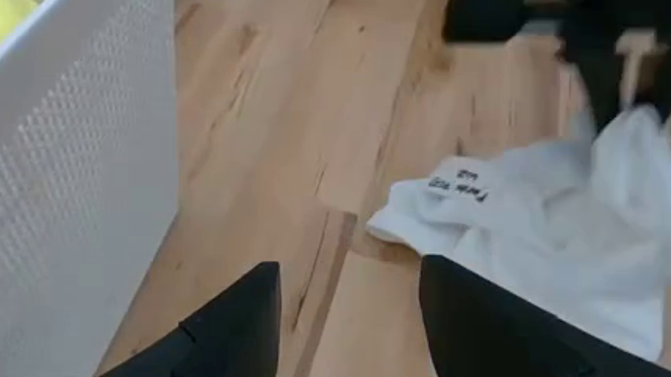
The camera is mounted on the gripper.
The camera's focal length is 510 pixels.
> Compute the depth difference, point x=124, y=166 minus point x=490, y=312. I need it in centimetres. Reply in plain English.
The depth of point x=124, y=166 minus the depth of point x=490, y=312 comes out to 15.9 cm.
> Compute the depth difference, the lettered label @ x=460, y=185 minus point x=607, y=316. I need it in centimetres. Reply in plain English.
The depth of the lettered label @ x=460, y=185 minus the depth of point x=607, y=316 comes out to 6.1 cm.
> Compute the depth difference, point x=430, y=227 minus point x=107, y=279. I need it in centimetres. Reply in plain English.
The depth of point x=430, y=227 minus the depth of point x=107, y=279 comes out to 8.3 cm.
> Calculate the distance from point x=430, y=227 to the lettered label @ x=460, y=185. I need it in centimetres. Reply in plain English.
The lettered label @ x=460, y=185 lies at a distance from point x=430, y=227 of about 3.7 cm.
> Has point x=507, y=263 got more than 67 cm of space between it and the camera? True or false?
False
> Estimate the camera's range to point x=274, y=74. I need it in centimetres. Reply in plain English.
The depth of point x=274, y=74 is 44.5 cm.
